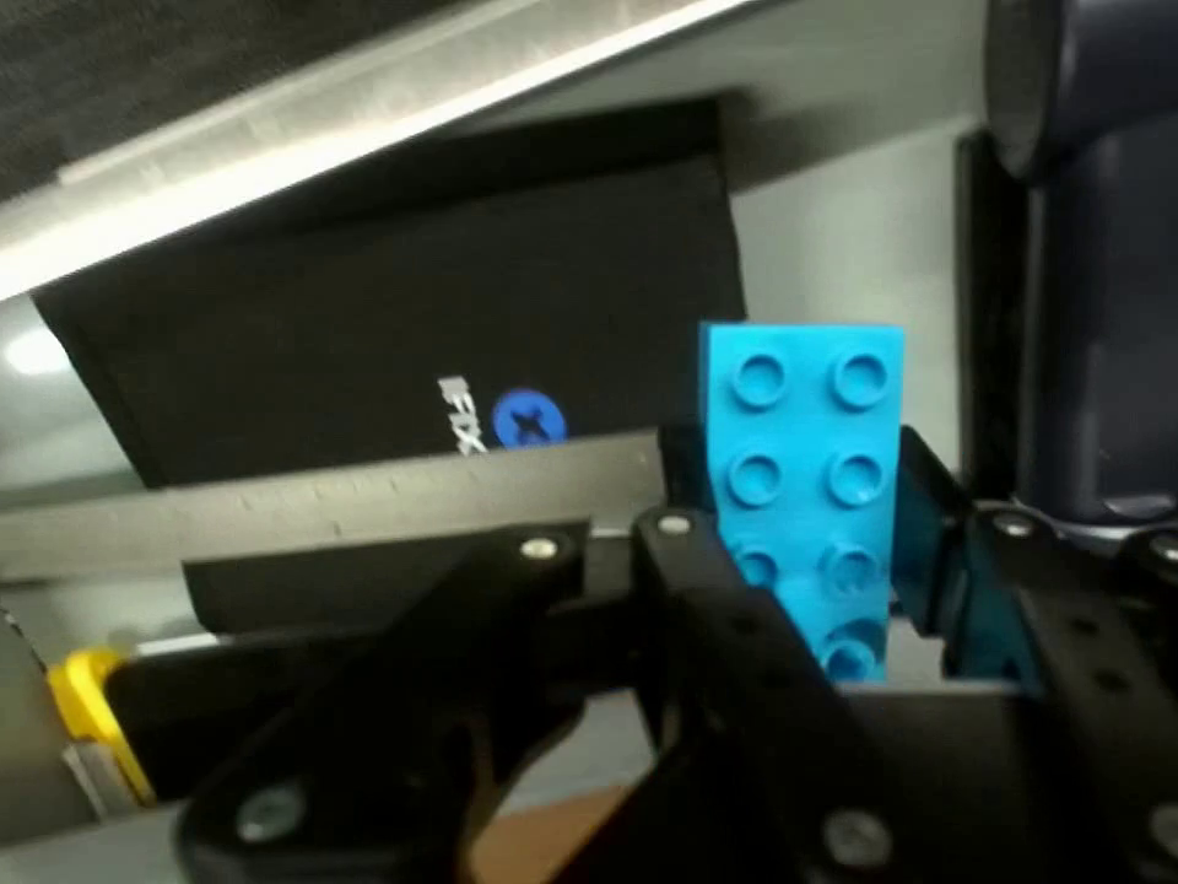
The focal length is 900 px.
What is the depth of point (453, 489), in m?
0.267
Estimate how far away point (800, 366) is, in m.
0.153
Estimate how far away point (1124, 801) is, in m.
0.071
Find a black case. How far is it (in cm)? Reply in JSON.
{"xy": [394, 307], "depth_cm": 26.4}
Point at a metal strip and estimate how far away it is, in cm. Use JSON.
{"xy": [334, 502], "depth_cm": 27.4}
